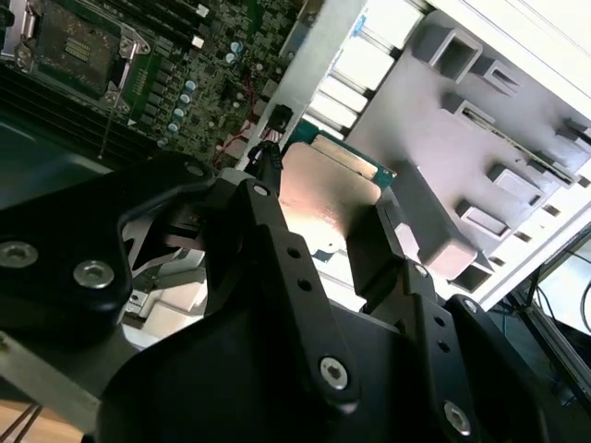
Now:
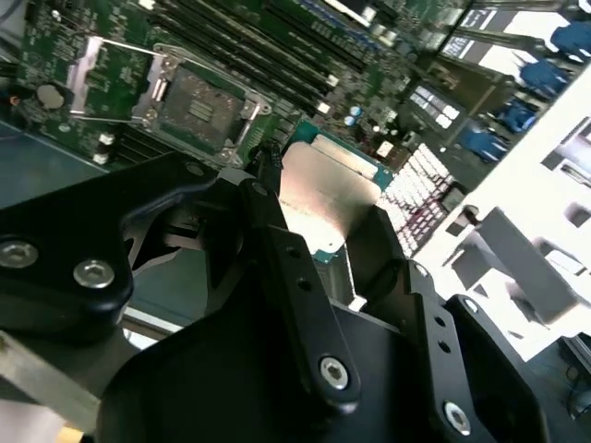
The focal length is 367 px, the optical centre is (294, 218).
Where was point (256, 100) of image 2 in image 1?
[133, 37]
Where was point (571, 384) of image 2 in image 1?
[553, 376]
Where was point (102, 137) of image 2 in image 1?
out of view
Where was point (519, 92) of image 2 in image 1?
out of view
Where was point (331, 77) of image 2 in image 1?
[200, 6]
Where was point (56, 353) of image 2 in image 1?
on the gripper
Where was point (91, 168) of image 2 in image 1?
out of view
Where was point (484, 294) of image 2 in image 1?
hidden
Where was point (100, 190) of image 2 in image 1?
on the gripper
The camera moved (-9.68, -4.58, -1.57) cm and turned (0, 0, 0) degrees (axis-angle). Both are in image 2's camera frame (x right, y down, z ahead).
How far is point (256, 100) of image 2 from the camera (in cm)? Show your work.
In image 1: (133, 37)
Lens distortion: small
Corrected for the turn = (133, 37) rotated by (0, 0, 0) degrees = (133, 37)
Disparity in x = 133 - 256 = -123 px
Pixels from centre = 133 - 294 = -161 px
Depth = (focal length * move right - pixels from centre * move ahead) / disparity = (367 * (-9.68) - (-161) * (-1.57)) / (-123) = (-3552.56 - 252.77) / (-123) = -3805.33 / (-123) = 30.9 cm
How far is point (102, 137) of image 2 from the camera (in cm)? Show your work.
In image 1: out of view, so can't triangulate
Estimated depth: about 30.5 cm
